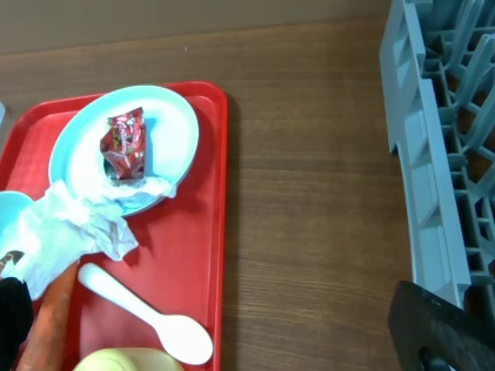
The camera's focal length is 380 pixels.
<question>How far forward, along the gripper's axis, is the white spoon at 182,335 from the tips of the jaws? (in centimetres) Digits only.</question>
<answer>15.7</answer>
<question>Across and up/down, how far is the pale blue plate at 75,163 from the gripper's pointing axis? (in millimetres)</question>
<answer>162 left / 127 down</answer>
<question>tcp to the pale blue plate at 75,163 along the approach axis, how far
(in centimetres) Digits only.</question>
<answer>34.7</answer>
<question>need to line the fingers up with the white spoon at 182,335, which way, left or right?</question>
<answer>left</answer>
